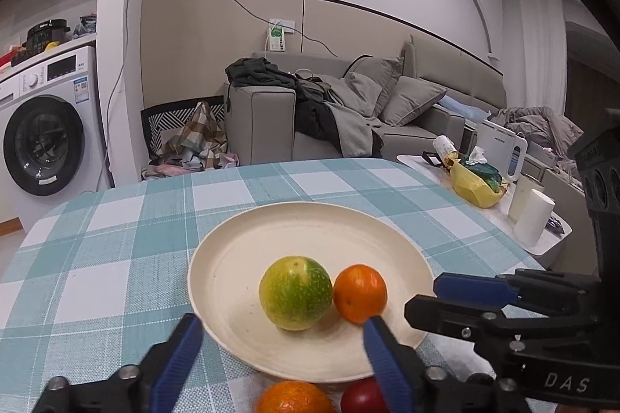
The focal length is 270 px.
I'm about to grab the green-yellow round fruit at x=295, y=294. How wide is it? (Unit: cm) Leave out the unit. 4.7
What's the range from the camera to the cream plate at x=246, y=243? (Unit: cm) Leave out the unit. 25.6
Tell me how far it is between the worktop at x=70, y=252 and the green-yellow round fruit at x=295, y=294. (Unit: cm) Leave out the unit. 26.9
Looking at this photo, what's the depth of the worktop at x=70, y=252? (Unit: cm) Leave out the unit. 24.4
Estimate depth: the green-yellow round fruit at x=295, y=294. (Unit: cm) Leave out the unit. 15.6
